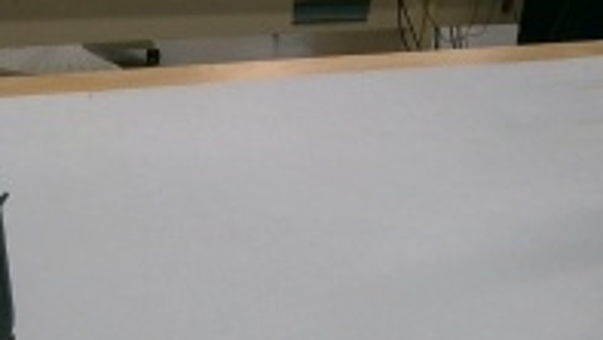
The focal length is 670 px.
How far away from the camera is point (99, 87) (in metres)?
0.502

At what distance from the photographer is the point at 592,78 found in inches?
22.08

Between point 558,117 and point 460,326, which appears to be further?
point 558,117

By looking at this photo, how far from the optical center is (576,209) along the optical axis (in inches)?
13.96

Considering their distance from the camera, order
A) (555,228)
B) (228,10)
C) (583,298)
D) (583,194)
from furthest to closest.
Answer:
(228,10) → (583,194) → (555,228) → (583,298)

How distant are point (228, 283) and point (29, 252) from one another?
86mm

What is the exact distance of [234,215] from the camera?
318 mm

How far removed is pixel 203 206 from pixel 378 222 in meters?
0.085

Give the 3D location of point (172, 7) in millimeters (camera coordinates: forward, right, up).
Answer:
(1513, -299, 374)

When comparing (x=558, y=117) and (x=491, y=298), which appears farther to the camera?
(x=558, y=117)

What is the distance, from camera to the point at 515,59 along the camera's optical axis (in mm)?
624

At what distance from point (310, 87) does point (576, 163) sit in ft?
0.601

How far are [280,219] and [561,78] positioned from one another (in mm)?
336

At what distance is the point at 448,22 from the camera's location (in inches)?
72.34

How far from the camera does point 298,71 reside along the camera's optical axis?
0.576m

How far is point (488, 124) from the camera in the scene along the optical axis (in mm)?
450

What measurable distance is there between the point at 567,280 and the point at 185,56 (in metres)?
1.382

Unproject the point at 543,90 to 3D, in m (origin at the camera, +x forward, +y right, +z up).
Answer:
(0.524, 0.184, 0.061)

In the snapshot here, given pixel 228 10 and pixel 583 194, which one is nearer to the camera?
pixel 583 194

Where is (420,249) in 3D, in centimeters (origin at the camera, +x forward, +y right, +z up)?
(30.7, 5.3, -3.6)

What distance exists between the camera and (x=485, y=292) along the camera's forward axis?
28.3 cm

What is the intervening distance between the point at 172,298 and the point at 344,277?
0.073 meters

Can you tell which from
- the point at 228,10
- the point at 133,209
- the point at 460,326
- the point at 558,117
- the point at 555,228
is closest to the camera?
the point at 460,326
